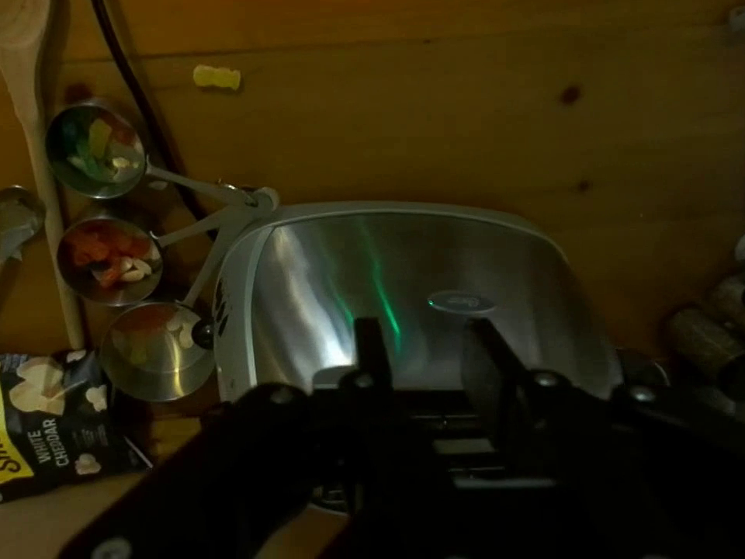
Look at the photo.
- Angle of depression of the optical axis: 58 degrees
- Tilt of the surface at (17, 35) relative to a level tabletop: 19 degrees
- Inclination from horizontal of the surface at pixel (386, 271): 83 degrees
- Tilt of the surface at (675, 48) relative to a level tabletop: 0 degrees
